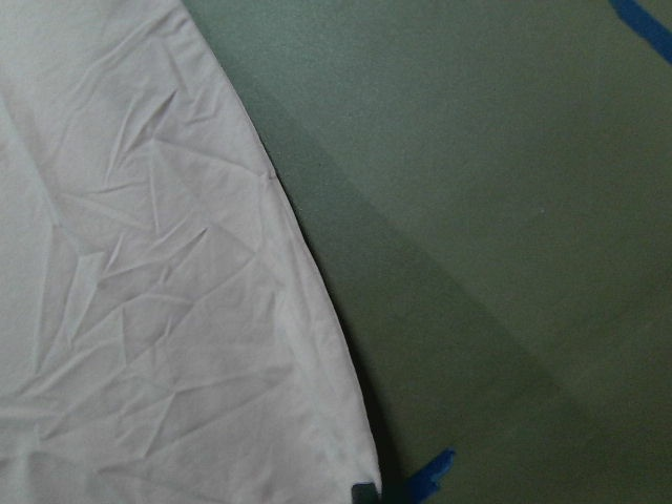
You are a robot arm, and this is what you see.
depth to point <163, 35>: 26 centimetres.
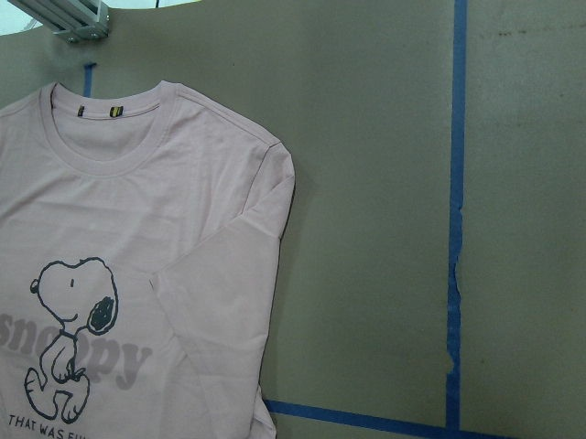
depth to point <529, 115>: 34 centimetres.
